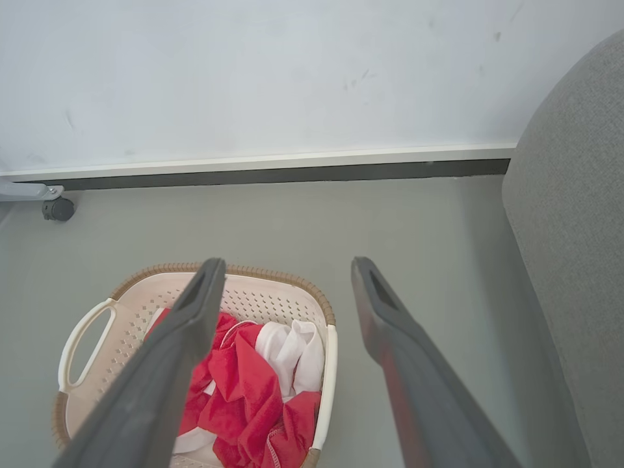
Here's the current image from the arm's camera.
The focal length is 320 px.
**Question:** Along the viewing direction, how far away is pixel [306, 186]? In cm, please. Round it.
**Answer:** It's roughly 67 cm from the lens.

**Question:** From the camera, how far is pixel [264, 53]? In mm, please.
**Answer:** Maybe 505 mm.

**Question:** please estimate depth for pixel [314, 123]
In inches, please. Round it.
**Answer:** About 23 in.

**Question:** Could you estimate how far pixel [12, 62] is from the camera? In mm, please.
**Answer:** Pixel [12, 62] sits about 550 mm away.

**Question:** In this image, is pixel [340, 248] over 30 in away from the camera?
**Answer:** No.

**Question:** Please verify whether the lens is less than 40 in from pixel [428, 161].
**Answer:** Yes.

